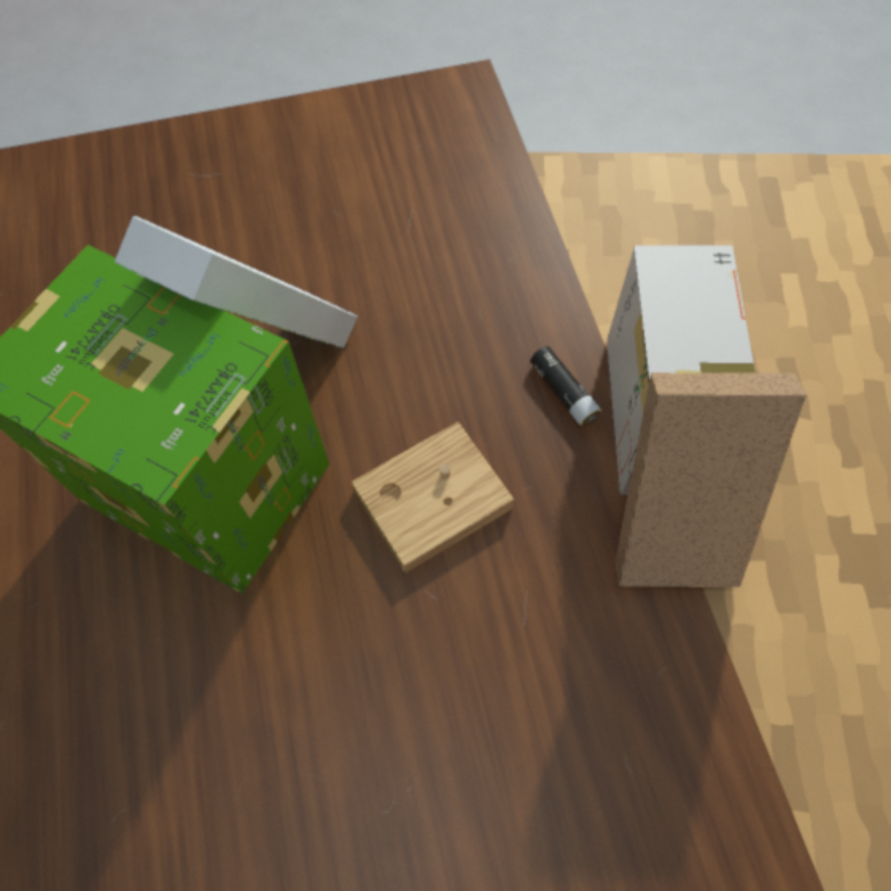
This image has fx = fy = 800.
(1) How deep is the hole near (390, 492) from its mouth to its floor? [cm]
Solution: 0.4
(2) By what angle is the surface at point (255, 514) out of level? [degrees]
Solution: 90
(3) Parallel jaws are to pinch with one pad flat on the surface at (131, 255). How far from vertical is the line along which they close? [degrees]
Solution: 29
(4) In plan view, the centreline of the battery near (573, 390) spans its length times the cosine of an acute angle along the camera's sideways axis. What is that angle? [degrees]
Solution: 58
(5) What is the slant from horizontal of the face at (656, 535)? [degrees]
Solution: 66
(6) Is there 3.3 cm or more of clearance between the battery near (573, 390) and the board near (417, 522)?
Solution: Yes.
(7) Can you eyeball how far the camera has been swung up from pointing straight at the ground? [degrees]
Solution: 26
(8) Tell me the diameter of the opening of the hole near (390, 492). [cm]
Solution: 1.2
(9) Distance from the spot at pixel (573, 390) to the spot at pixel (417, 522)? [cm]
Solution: 11.6
